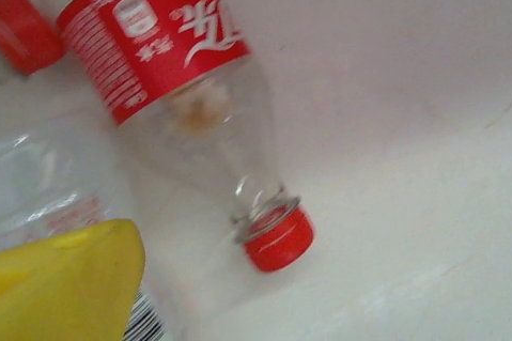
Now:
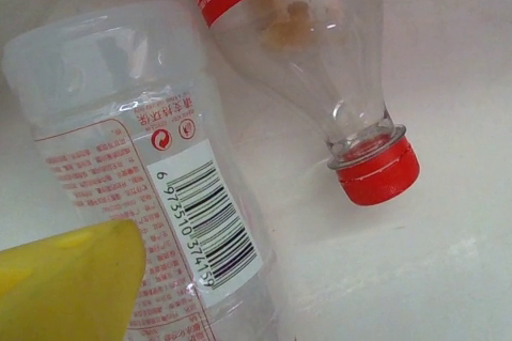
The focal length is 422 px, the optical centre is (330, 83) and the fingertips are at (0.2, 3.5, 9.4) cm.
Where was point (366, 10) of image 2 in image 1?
[255, 102]
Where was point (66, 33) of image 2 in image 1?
out of view
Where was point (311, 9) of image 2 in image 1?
[206, 107]
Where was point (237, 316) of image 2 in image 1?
out of view
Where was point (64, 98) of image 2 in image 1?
out of view
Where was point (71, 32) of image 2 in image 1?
out of view
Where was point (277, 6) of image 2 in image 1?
[175, 109]
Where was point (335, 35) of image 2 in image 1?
[229, 127]
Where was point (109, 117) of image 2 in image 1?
[14, 228]
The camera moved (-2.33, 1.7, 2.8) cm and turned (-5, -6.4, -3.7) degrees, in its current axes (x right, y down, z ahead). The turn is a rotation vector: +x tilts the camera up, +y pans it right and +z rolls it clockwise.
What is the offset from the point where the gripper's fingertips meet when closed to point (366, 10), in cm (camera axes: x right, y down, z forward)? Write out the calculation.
In image 1: (255, 102)
Lens distortion: small
Corrected for the turn = (255, 102) rotated by (5, 6.4, 3.7) degrees = (303, 62)
Parallax in x = 303 - 366 = -63 px
Pixels from centre = 303 - 330 = -27 px
Depth = (focal length * move right - pixels from centre * move ahead) / parallax = (422 * (-2.33) - (-27) * 2.8) / (-63) = (-983.26 - (-75.6)) / (-63) = -907.66 / (-63) = 14.4 cm
Right of the camera = (x - centre x) * depth / focal length = (366 - 330) * 14.4 / 422 = 1.2 cm
Down from the camera = (y - centre y) * depth / focal length = (10 - 83) * 14.4 / 422 = -2.5 cm
From the fingertips = (right, down, depth) - fingertips = (1.2, -2.5, 14.4) - (0.2, 3.5, 9.4) = (1.0, -6.0, 5.0) cm
Is that point where the fingertips would close? no
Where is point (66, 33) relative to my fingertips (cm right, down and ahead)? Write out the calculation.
In image 1: out of view, so can't triangulate
Estimated depth: about 10.9 cm
Right of the camera = (x - centre x) * depth / focal length = (66 - 330) * 10.9 / 422 = -6.8 cm
Down from the camera = (y - centre y) * depth / focal length = (33 - 83) * 10.9 / 422 = -1.3 cm
From the fingertips = (right, down, depth) - fingertips = (-6.8, -1.3, 10.9) - (0.2, 3.5, 9.4) = (-7.0, -4.8, 1.5) cm
Is that point where the fingertips would close? no
